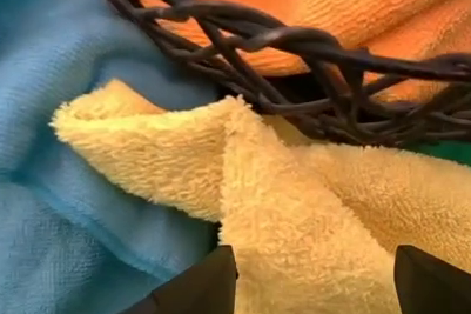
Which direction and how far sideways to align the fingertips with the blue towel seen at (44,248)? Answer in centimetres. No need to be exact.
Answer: 10 left
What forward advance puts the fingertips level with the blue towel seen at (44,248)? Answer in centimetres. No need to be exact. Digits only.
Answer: 4
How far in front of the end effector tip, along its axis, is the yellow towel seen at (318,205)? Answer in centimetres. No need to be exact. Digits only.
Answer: 2
